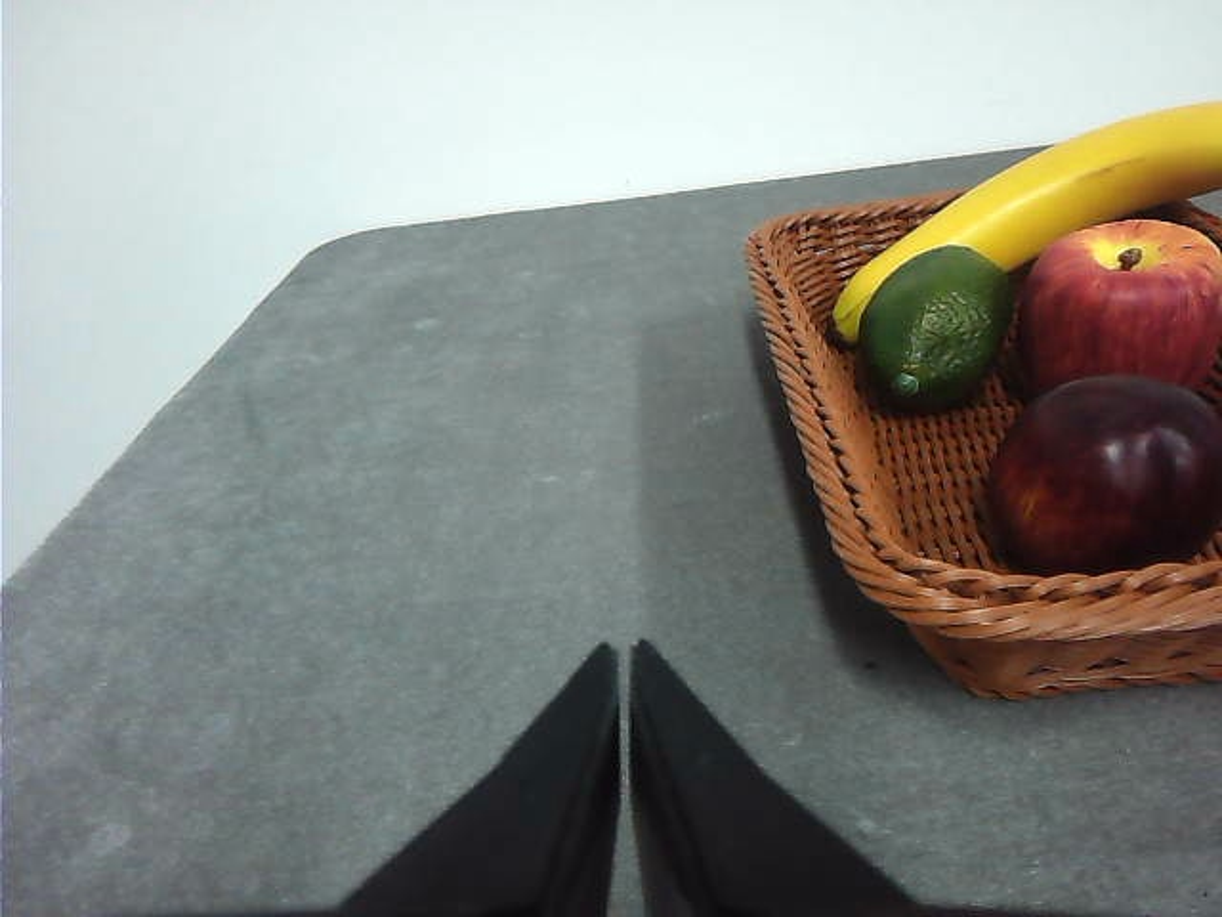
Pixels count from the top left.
To place the green fruit @ (936, 325) at the red apple, the robot would have to move it horizontally to the right in the image.
Considering only the image's vertical axis, the way the green fruit @ (936, 325) lies from the dark maroon plum is up.
Horizontally in the image, the wicker basket @ (898, 545) is, relative to the red apple, to the left.
Pushing the banana to the dark maroon plum moves it, in depth from the camera, closer
the wicker basket @ (898, 545) is the destination; in depth from the camera, the banana goes closer
Looking at the image, the dark maroon plum is positioned relative to the banana in this vertical direction: down.
